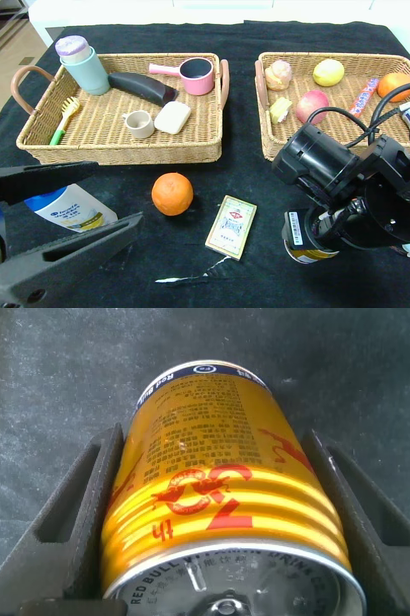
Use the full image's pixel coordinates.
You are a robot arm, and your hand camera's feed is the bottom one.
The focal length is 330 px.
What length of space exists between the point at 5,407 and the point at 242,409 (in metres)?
0.100

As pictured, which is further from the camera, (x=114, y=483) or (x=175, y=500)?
(x=114, y=483)

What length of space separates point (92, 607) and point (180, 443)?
4.6cm

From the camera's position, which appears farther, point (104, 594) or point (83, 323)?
point (83, 323)

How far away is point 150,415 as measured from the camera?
0.114 metres

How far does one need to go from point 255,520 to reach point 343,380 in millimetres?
89

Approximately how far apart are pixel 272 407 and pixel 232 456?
4.4 centimetres

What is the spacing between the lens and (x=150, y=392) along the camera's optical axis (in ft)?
0.401

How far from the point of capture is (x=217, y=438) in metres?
0.090

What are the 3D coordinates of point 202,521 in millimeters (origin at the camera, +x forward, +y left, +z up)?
(73, 1, -13)

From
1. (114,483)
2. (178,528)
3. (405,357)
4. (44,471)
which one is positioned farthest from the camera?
(44,471)

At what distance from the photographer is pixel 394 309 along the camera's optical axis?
119mm

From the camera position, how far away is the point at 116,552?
7.9 centimetres

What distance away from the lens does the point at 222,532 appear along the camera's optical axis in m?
0.071

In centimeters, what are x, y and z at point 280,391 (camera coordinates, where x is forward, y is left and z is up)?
(13.6, -3.1, 2.9)

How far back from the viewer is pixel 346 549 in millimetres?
87

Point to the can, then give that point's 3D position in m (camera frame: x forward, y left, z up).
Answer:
[215,508], at (0.074, -0.002, -0.011)

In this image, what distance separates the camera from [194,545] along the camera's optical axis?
0.228ft
